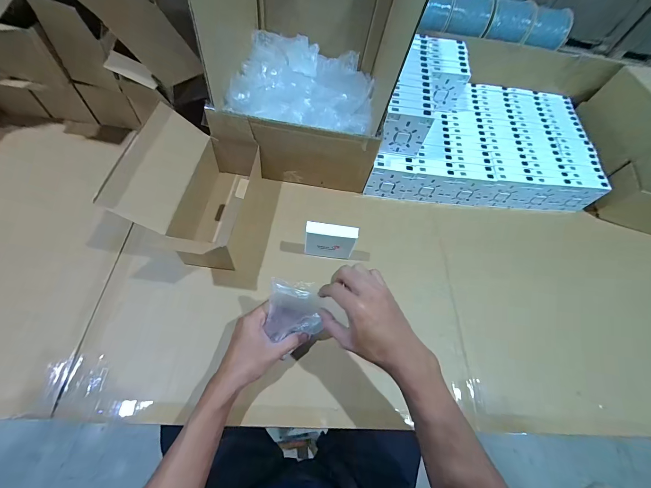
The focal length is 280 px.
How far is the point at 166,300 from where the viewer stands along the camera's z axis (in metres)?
0.465

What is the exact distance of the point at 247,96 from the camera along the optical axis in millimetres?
495

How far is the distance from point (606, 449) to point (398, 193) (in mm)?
1516

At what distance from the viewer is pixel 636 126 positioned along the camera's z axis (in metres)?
0.623

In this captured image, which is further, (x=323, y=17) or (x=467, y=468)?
(x=323, y=17)

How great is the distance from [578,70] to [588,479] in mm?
1394

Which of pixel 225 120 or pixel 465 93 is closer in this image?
pixel 225 120

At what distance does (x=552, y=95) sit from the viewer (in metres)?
0.738

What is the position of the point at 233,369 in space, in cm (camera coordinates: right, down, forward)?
(-11.9, 16.3, 36.8)

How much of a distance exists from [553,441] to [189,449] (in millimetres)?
1417

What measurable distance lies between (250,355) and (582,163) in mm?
781

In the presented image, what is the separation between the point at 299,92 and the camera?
0.555 m

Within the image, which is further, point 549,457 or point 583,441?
point 583,441

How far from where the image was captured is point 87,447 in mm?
942

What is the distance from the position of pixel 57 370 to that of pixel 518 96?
3.521 feet

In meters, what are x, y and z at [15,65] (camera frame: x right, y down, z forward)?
(-0.547, -0.316, 0.500)

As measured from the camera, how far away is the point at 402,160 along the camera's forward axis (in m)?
0.568

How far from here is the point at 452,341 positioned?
496 millimetres

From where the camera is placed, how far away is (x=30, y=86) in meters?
0.510

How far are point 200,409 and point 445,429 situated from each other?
284 mm

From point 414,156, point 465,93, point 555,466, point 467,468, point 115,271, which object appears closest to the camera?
point 467,468

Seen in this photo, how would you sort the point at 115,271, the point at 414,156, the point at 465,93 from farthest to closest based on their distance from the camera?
the point at 465,93 → the point at 414,156 → the point at 115,271

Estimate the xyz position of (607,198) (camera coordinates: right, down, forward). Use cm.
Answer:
(64.3, -10.3, 64.6)
